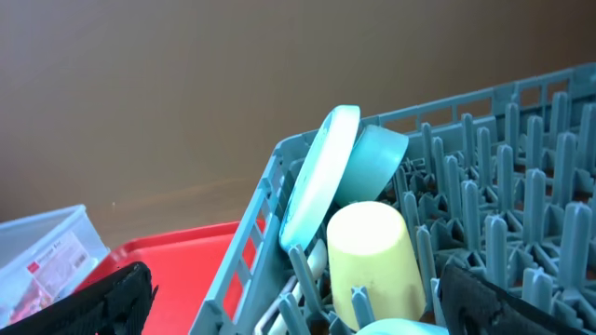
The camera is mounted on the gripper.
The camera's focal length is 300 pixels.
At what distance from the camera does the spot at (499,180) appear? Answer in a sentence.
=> The camera's distance to the spot at (499,180) comes out to 31.6 centimeters.
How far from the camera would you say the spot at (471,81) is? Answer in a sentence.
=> Measured from the camera, the spot at (471,81) is 53.2 centimeters away.
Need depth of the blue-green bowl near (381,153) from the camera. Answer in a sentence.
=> The distance from the camera to the blue-green bowl near (381,153) is 31.1 centimeters.
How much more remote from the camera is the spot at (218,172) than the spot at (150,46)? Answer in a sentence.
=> The spot at (218,172) is more remote from the camera than the spot at (150,46) by 10.6 centimeters.
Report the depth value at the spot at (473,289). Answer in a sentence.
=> The range from the camera to the spot at (473,289) is 7.7 centimeters.
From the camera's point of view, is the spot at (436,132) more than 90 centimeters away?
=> No
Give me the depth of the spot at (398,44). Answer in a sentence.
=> From where the picture was taken, the spot at (398,44) is about 52.2 centimeters away.
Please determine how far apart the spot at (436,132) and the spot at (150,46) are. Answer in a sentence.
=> The straight-line distance between the spot at (436,132) and the spot at (150,46) is 53.9 centimeters.
